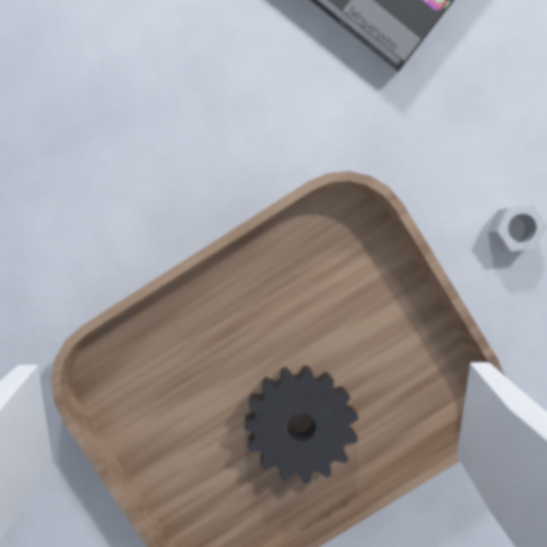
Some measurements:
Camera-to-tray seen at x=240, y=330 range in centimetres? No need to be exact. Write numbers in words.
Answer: twenty-five centimetres
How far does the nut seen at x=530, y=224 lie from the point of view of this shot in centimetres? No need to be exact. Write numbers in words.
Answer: twenty-five centimetres
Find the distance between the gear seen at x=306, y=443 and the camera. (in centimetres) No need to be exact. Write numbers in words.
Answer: twenty-three centimetres
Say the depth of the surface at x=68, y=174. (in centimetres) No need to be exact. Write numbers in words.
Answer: twenty-five centimetres
